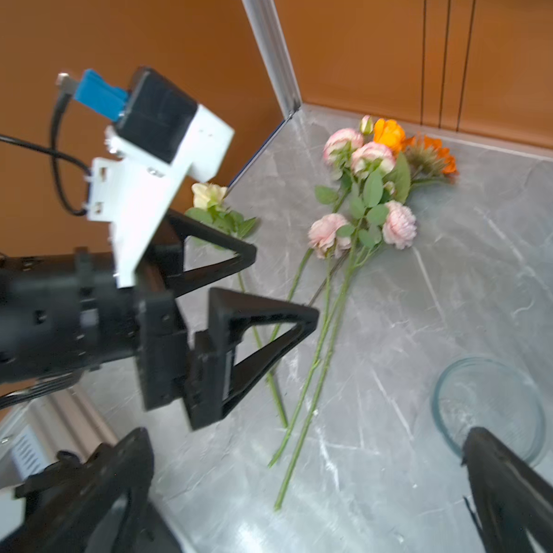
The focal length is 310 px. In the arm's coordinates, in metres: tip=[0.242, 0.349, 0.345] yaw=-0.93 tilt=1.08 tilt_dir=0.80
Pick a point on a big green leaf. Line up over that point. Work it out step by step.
Big green leaf: at (376, 215)
Going straight down, the gripper lands at: (389, 474)
Offset right in the picture ≈ 0.032 m, ignoring height (the point only appears left of the landing spot because of the viewpoint)
Offset up in the picture ≈ 0.312 m
Picture right, in the arm's axes = (cos(yaw), sin(yaw)) = (cos(-0.93), sin(-0.93)) = (0.598, -0.802)
Picture up, in the arm's axes = (-sin(yaw), cos(yaw)) = (0.802, 0.598)
Move = offset right × picture right + offset up × picture up = 0.032 × (0.598, -0.802) + 0.312 × (0.802, 0.598) = (0.269, 0.161) m
Target = tip + move = (0.242, 0.349) + (0.269, 0.161) = (0.511, 0.510) m
Distance to move = √(0.269² + 0.161²) = 0.313 m
Lined up before moving (within 0.02 m)? 0.313 ≥ 0.02, so no
